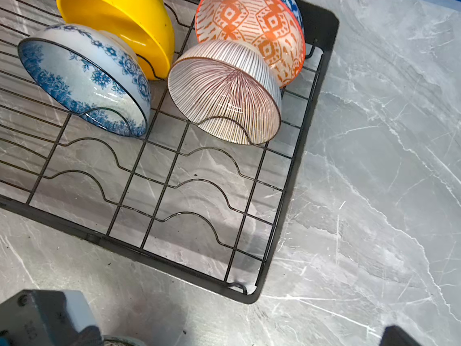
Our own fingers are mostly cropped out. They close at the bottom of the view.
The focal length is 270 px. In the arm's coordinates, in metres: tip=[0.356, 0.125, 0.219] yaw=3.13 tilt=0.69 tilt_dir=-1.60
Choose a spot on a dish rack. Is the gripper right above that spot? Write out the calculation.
Dish rack: pixel (176, 198)
Spot straight below the gripper: (240, 279)
Error right in the image ≈ -0.073 m
Error up in the image ≈ 0.083 m
Image right, in the arm's axes = (cos(yaw), sin(yaw)) = (cos(3.13), sin(3.13)) = (-1.000, 0.012)
Image up, in the arm's axes = (-sin(yaw), cos(yaw)) = (-0.012, -1.000)
Move = error right × image right + error up × image up = -0.073 × (-1.000, 0.012) + 0.083 × (-0.012, -1.000) = (0.072, -0.084) m
Target = tip + move = (0.356, 0.125) + (0.072, -0.084) = (0.428, 0.041) m
Distance to move = √(0.072² + (-0.084)²) = 0.111 m
Lined up (within 0.02 m)? 0.111 ≥ 0.02, so no
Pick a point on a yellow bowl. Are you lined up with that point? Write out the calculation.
Yellow bowl: pixel (111, 1)
Spot straight below the gripper: (240, 279)
Error right in the image ≈ -0.109 m
Error up in the image ≈ 0.219 m
Image right, in the arm's axes = (cos(yaw), sin(yaw)) = (cos(3.13), sin(3.13)) = (-1.000, 0.012)
Image up, in the arm's axes = (-sin(yaw), cos(yaw)) = (-0.012, -1.000)
Move = error right × image right + error up × image up = -0.109 × (-1.000, 0.012) + 0.219 × (-0.012, -1.000) = (0.106, -0.220) m
Target = tip + move = (0.356, 0.125) + (0.106, -0.220) = (0.462, -0.095) m
Distance to move = √(0.106² + (-0.220)²) = 0.244 m
Lined up (within 0.02 m)? 0.244 ≥ 0.02, so no
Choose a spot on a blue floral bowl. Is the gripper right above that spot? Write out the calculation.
Blue floral bowl: pixel (106, 96)
Spot straight below the gripper: (240, 279)
Error right in the image ≈ -0.153 m
Error up in the image ≈ 0.188 m
Image right, in the arm's axes = (cos(yaw), sin(yaw)) = (cos(3.13), sin(3.13)) = (-1.000, 0.012)
Image up, in the arm's axes = (-sin(yaw), cos(yaw)) = (-0.012, -1.000)
Move = error right × image right + error up × image up = -0.153 × (-1.000, 0.012) + 0.188 × (-0.012, -1.000) = (0.151, -0.190) m
Target = tip + move = (0.356, 0.125) + (0.151, -0.190) = (0.507, -0.065) m
Distance to move = √(0.151² + (-0.190)²) = 0.243 m
Lined up (within 0.02 m)? 0.243 ≥ 0.02, so no
